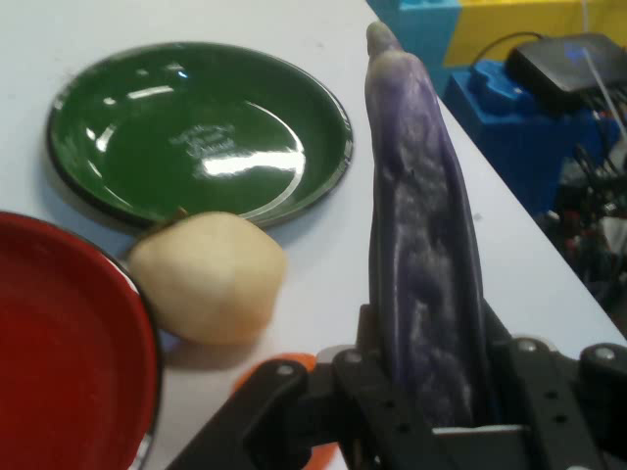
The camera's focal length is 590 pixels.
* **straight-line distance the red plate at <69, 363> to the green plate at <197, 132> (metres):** 0.220
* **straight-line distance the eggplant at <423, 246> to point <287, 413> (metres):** 0.063
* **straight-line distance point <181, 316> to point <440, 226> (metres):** 0.201
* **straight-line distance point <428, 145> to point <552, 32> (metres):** 1.410
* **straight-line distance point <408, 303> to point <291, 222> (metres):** 0.282
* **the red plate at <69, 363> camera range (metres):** 0.331
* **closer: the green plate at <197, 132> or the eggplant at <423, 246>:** eggplant
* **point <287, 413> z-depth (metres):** 0.130
